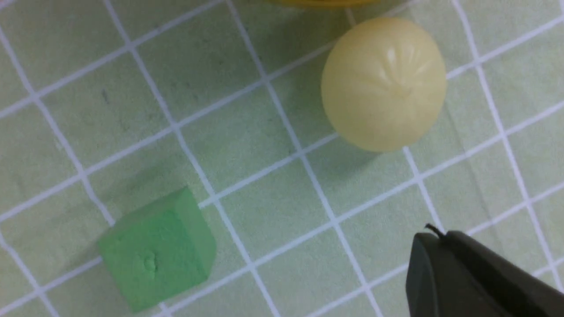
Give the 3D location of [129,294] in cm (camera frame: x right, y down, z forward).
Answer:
(-6.2, 5.3, 16.1)

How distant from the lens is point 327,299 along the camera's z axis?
20.5 centimetres

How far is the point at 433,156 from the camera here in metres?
0.197

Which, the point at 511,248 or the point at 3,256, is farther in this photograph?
the point at 511,248

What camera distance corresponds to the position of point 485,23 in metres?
0.187

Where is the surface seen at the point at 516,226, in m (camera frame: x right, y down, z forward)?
(0.120, 0.033, 0.207)

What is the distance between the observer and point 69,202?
18.7 centimetres

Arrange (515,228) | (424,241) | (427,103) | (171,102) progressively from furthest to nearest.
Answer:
(515,228) → (171,102) → (427,103) → (424,241)

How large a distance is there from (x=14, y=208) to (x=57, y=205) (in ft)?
0.063

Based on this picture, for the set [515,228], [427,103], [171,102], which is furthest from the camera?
[515,228]

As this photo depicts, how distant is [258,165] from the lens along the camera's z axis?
0.627ft

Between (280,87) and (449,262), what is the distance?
114 mm

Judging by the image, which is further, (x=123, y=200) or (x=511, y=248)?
(x=511, y=248)

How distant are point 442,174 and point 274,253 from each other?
0.304 feet

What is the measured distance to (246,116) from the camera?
0.186 meters

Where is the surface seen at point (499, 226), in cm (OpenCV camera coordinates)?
(11.1, 3.3, 20.6)

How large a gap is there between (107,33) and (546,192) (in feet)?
0.741

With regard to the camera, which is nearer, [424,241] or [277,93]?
[424,241]

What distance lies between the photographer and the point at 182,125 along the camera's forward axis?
18.5 cm

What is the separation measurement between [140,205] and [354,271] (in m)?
0.111

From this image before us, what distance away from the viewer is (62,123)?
7.10 inches

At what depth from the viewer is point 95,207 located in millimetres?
188

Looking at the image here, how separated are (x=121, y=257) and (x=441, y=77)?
0.482 feet
